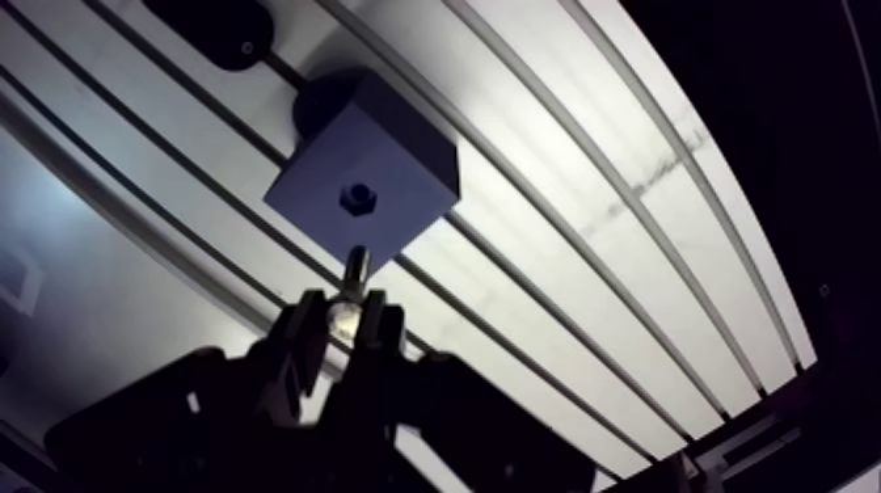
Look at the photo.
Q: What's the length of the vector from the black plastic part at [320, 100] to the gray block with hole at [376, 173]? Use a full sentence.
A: The black plastic part at [320, 100] and the gray block with hole at [376, 173] sit about 75 mm from each other.
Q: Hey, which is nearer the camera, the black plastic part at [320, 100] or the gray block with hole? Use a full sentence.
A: Comparing how far the black plastic part at [320, 100] and the gray block with hole are from the camera, the nearer is the gray block with hole.
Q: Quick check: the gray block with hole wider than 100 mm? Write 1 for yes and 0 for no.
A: 0
